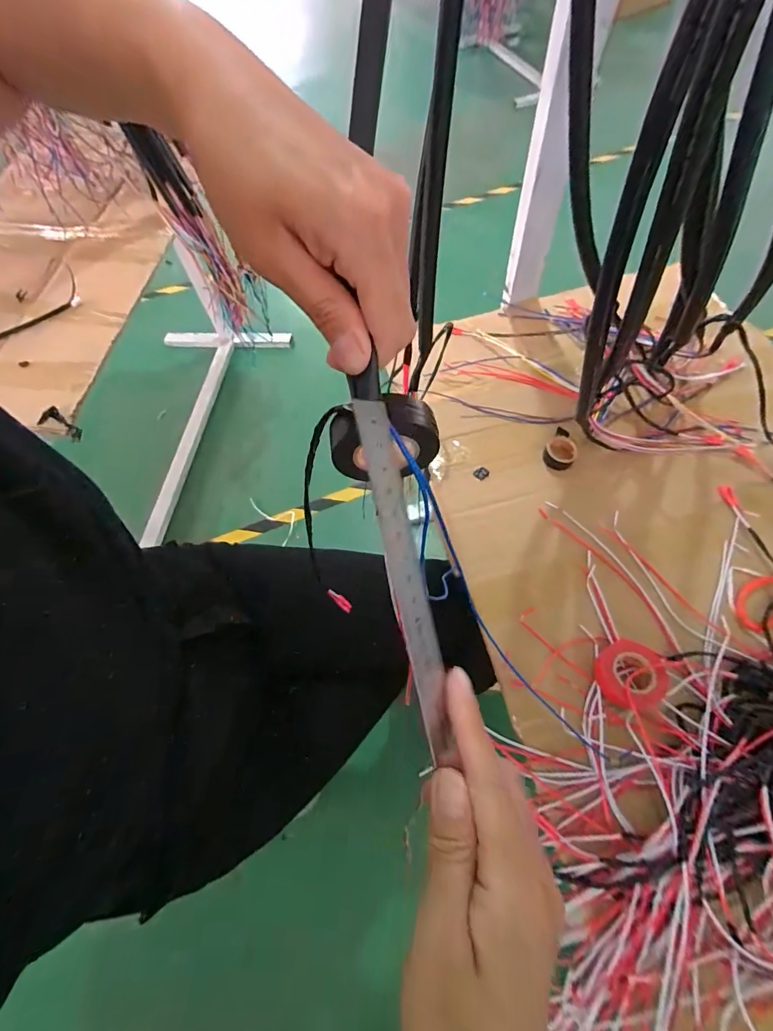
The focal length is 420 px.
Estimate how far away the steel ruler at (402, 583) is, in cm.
19.0
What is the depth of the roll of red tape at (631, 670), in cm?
39.9
